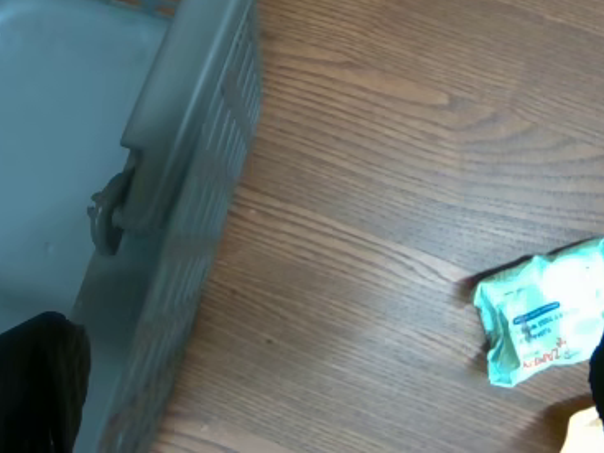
Exercise: find the lateral displacement from the fingertips to the grey basket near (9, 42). left by 9.6 in
Exercise: find the lateral displacement from the fingertips to the packet near (550, 302). right by 5.9 in
